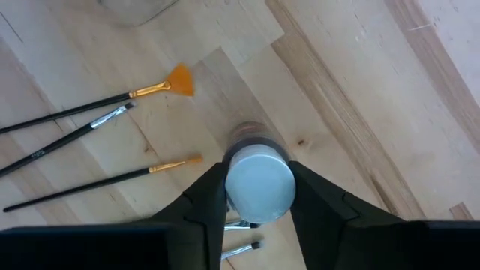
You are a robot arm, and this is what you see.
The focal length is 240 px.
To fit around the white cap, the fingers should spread 2.4 cm.
